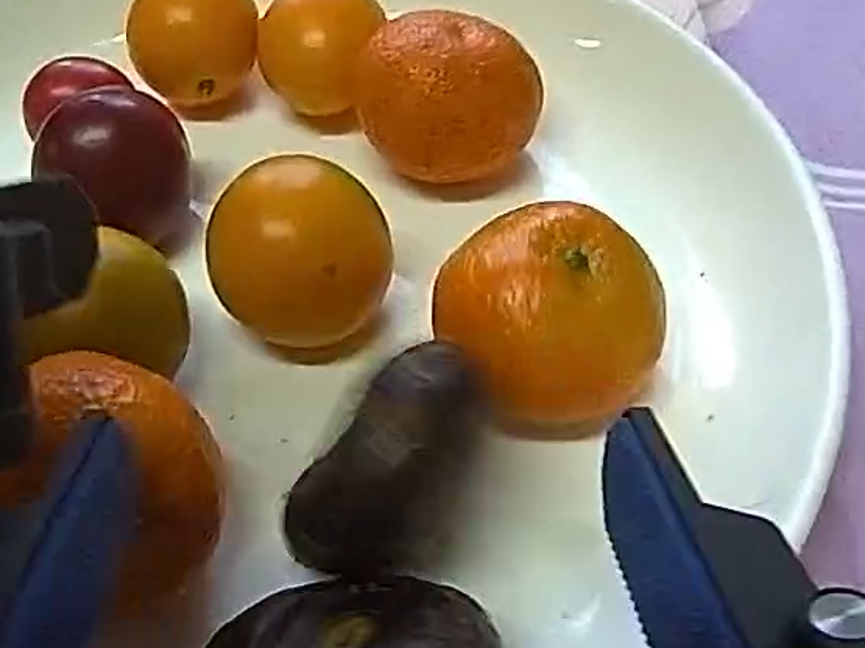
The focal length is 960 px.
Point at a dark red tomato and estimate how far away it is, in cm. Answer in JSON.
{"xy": [119, 145], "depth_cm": 20.4}
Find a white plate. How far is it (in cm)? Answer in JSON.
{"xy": [647, 131], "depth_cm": 22.1}
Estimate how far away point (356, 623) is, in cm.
12.4
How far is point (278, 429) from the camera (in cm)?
18.4
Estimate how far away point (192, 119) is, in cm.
25.9
